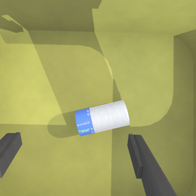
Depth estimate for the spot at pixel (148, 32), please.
18.4 cm

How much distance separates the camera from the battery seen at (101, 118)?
15.6 cm

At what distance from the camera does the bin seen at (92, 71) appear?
18.3 cm

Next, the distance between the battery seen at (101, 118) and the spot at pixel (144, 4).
10.2 cm

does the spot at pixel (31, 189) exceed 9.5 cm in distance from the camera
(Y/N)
Y

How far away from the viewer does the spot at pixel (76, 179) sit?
17.9 cm

